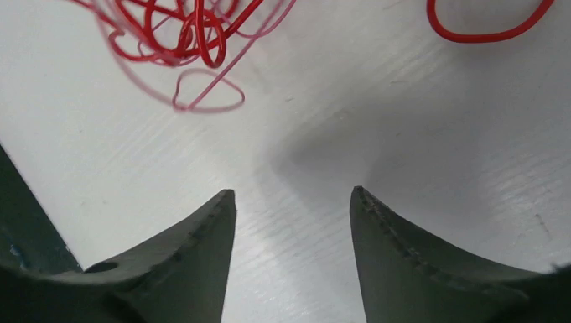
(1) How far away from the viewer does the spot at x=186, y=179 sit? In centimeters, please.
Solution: Maybe 20.0 centimeters.
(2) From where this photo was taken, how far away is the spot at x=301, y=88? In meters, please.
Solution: 0.155 meters from the camera.
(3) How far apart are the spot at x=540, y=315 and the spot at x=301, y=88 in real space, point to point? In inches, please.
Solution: ~5.0 inches
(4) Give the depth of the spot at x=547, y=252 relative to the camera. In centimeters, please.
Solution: The camera is 13.2 centimeters from the spot at x=547, y=252.
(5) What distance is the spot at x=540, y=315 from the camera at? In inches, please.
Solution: 1.6 inches.
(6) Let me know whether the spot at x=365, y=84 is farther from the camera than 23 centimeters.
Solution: no
